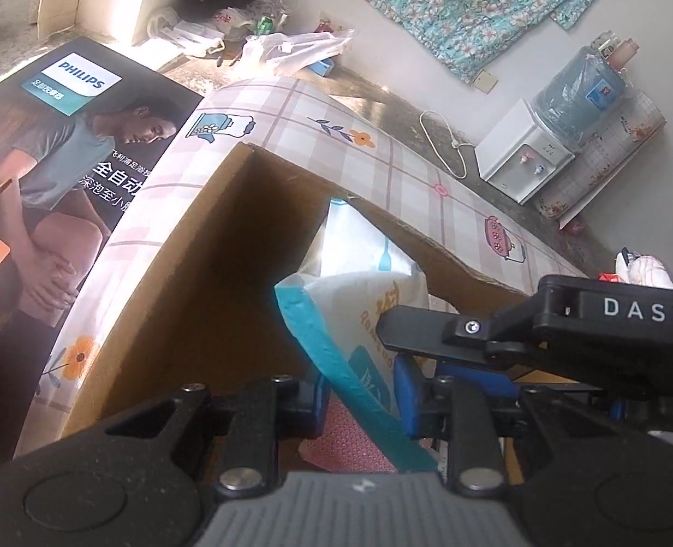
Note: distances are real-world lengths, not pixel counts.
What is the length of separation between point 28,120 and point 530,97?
5.907ft

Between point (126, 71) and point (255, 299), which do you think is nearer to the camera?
point (255, 299)

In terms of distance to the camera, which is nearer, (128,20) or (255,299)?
(255,299)

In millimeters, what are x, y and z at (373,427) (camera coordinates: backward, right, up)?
(-127, 12, -51)

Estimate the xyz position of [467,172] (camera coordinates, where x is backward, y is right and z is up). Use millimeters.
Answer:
(-1637, 554, 431)

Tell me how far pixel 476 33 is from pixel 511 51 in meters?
0.173

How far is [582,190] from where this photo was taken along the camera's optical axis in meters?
1.632

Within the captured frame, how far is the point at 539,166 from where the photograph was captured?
1.550m

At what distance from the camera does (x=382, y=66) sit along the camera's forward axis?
1.618 m

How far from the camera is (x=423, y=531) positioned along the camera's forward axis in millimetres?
48

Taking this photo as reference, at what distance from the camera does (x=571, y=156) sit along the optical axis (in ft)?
4.820

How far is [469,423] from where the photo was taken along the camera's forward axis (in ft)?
0.254

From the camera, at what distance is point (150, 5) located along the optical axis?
41.87 inches

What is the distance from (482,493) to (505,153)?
175.0 centimetres

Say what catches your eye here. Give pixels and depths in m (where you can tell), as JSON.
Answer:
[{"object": "pink mesh cloth", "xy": [353, 444]}, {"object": "checked flowered tablecloth", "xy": [358, 133], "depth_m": 0.493}, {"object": "water dispenser", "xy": [544, 149]}, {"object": "brown cardboard box", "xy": [206, 264]}]

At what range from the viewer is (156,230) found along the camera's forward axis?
1.030ft

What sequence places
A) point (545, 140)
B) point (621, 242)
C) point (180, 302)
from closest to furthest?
point (180, 302)
point (545, 140)
point (621, 242)

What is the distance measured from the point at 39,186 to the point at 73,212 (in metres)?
0.050
